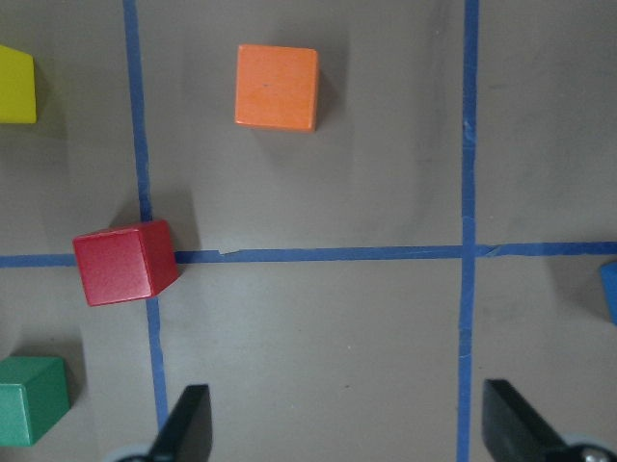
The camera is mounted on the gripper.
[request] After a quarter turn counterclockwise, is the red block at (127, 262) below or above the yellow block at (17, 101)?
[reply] above
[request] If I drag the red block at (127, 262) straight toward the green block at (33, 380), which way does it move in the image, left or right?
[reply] left
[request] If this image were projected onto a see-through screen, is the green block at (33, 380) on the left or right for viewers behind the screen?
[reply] right
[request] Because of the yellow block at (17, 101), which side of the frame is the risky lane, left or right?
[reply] left
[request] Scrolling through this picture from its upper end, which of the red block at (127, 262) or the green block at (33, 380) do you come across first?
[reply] the red block
